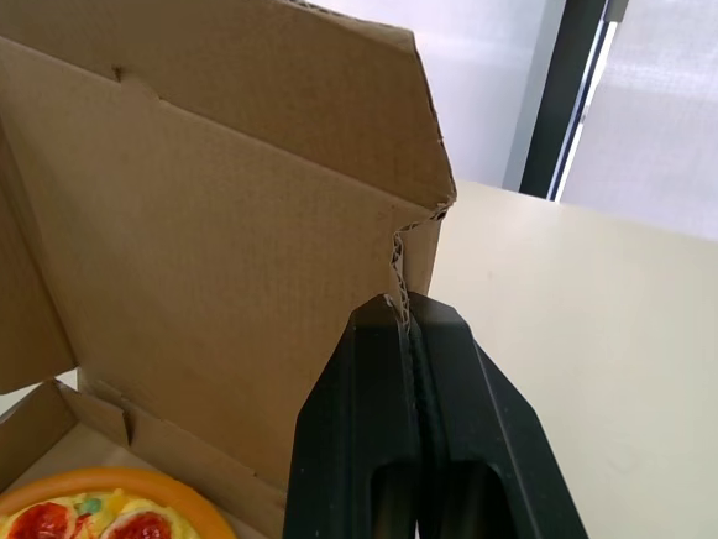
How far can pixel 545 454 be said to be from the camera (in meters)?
0.062

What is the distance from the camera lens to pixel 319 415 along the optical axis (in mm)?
66

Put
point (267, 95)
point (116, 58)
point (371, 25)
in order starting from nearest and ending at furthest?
point (371, 25) → point (267, 95) → point (116, 58)

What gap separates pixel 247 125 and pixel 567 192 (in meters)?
0.715

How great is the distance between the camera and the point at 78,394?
0.260 metres

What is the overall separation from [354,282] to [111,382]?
0.624 feet

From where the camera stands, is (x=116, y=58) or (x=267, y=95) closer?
(x=267, y=95)

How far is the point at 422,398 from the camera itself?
67 mm

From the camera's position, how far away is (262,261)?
5.44 inches

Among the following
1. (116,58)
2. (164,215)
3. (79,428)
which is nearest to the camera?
(116,58)

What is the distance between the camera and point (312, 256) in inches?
4.95

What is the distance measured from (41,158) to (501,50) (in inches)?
24.85

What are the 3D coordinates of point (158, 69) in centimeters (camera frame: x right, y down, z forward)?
(-4.9, -4.9, 11.7)

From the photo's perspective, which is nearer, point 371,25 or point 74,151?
point 371,25

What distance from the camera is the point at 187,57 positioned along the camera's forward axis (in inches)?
4.22

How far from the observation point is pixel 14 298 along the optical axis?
0.220 meters

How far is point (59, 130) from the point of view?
0.519 ft

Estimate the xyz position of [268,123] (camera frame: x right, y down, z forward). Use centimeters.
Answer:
(-2.0, -3.3, 10.7)

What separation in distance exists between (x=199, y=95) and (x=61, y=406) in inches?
9.14

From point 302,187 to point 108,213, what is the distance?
0.093m

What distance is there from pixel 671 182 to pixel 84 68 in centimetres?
72.1

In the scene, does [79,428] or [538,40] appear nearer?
[79,428]

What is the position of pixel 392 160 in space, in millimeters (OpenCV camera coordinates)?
(6, -21, 92)
